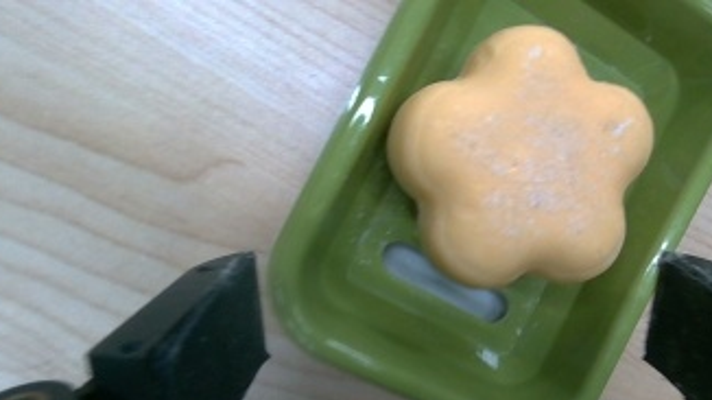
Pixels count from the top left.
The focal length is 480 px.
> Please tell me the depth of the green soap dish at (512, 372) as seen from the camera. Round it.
6 in
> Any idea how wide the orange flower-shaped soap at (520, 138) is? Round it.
2 in
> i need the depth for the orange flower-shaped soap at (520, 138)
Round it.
4 in
